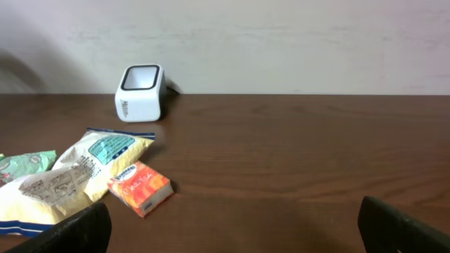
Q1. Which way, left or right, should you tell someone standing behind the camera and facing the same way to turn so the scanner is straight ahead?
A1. left

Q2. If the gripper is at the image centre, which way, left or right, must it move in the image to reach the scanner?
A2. left

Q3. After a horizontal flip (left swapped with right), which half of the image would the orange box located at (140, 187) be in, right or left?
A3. right

